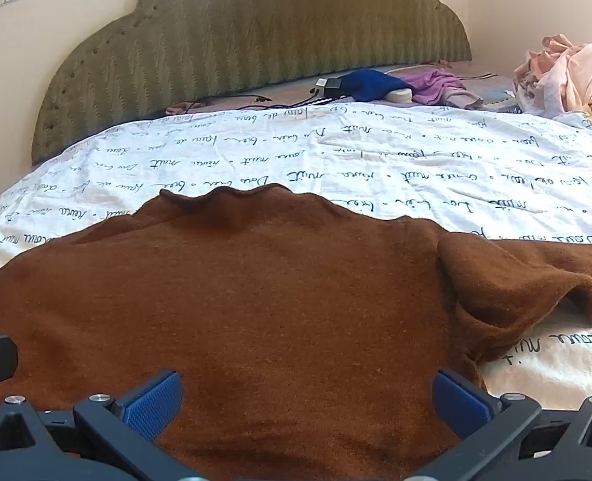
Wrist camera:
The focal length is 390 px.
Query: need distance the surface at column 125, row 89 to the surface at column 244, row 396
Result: 104.8 cm
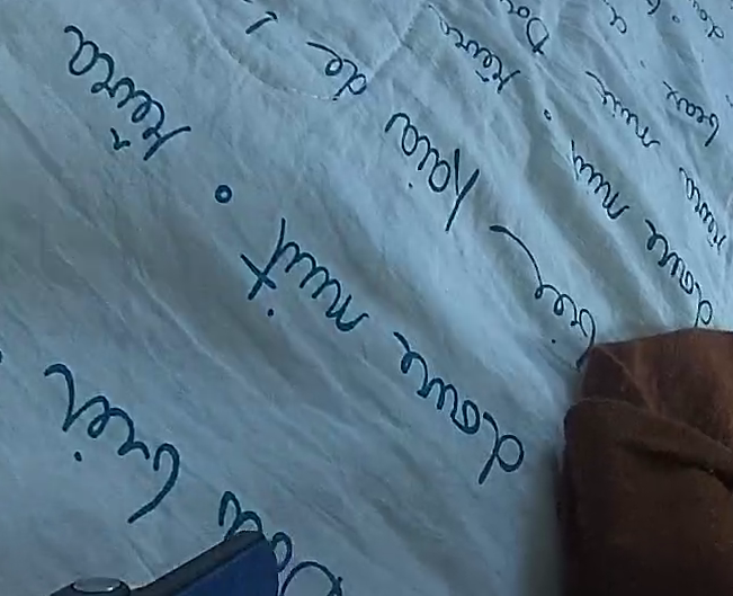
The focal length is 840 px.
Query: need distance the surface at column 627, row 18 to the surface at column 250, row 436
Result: 32.1 cm
